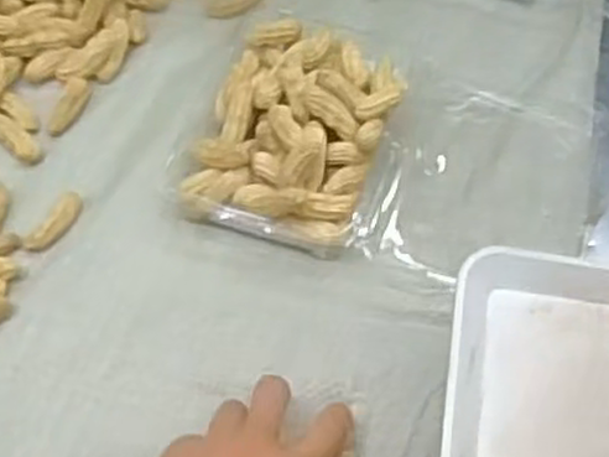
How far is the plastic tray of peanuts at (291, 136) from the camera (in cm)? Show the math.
Endpoints: (335, 30), (268, 240)
True size ≈ 14.0 cm
Apparent size = √((335 − 268)² + (240 − 30)²) = 220 px
Focal length ≈ 910 px
Depth = focal length × true size ÷ apparent size = 910 × 14.0 ÷ 220 = 57.9 cm
